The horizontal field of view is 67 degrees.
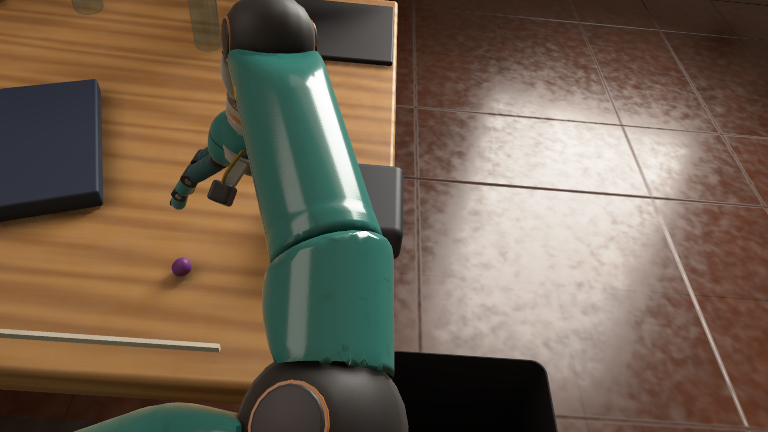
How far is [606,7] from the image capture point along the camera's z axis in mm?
3300

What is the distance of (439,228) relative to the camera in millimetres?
2009

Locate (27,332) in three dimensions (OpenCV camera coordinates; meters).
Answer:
(-0.438, 0.143, 0.713)

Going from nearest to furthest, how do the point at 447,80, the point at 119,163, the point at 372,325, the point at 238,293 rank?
1. the point at 372,325
2. the point at 238,293
3. the point at 119,163
4. the point at 447,80

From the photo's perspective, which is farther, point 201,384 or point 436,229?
point 436,229

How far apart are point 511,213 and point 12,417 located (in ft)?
5.17

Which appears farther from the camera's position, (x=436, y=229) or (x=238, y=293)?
(x=436, y=229)

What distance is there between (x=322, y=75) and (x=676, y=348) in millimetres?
1707

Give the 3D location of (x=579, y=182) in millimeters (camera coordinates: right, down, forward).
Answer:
(755, -129, 2240)

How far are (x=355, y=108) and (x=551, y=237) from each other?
1105mm

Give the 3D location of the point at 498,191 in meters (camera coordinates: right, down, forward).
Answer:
(0.427, -0.091, 2.164)

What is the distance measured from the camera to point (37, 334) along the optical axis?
28.04 inches

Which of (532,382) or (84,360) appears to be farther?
(532,382)

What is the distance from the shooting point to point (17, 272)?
83.6 centimetres

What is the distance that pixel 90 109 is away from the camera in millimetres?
1046

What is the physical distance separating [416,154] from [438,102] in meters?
0.37

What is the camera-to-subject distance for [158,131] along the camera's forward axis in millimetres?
1075

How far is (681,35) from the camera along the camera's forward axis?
3.15 meters

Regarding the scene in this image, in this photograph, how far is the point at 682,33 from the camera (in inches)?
124.52

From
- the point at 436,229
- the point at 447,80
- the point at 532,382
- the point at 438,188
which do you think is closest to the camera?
the point at 532,382

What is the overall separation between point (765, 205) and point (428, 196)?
1319mm

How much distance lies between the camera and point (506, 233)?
2020 mm

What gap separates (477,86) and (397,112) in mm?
439
